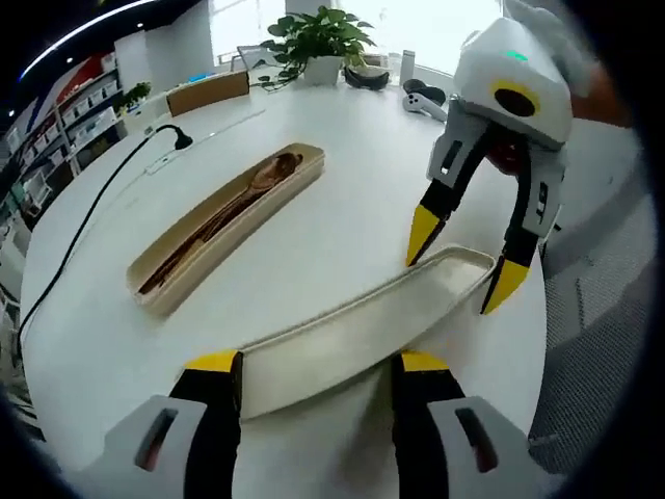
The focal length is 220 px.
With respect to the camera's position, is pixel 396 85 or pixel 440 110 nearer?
pixel 440 110

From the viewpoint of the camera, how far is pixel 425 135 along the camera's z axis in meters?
0.378

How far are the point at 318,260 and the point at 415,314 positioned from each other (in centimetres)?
8.7

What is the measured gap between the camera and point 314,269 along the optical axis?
17.3cm

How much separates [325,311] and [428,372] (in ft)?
0.256

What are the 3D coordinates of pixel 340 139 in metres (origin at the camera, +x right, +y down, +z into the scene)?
(0.020, -0.183, 0.325)

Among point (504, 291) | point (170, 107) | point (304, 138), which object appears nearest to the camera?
point (504, 291)

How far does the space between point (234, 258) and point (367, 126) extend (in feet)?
1.176

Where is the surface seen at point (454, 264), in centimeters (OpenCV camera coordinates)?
(9.9, 1.0, 15.2)

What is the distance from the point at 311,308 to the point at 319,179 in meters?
0.157

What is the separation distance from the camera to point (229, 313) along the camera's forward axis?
0.146m

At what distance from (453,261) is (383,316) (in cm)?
7.8

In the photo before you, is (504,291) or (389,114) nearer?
(504,291)

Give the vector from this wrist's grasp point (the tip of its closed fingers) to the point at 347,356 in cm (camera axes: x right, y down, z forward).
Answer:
(1.4, 0.8, -1.0)

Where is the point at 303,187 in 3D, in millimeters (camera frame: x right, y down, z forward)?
(-26, -72, 236)

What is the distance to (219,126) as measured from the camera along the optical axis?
1.251ft

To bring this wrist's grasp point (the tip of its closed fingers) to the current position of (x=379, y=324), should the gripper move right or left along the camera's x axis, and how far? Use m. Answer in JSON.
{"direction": "right", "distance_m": 0.034}

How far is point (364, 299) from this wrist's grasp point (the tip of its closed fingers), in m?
0.038

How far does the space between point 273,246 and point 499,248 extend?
246 mm

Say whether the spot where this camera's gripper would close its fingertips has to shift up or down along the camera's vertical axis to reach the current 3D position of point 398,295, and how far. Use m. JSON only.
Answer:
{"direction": "up", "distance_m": 0.021}

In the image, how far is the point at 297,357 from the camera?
114 millimetres

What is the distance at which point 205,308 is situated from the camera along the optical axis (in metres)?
0.146

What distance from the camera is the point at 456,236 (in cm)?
20.4

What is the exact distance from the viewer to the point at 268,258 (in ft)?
0.582

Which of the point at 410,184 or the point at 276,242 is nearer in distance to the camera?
the point at 276,242

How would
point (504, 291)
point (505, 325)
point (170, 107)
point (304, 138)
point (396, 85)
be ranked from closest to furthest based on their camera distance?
point (504, 291)
point (505, 325)
point (304, 138)
point (170, 107)
point (396, 85)

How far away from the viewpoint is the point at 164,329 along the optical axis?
131 mm
